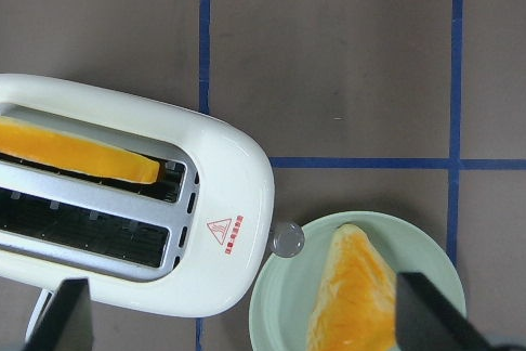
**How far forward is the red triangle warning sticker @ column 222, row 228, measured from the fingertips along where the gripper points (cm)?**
Around 15.0 centimetres

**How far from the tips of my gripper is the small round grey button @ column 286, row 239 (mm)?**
Around 184 millimetres

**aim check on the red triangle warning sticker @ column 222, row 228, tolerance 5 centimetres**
Yes

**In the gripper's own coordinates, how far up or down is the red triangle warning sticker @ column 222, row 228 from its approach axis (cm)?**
Down 3.6 centimetres

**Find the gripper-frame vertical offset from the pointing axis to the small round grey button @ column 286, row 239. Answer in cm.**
Down 5.2 centimetres

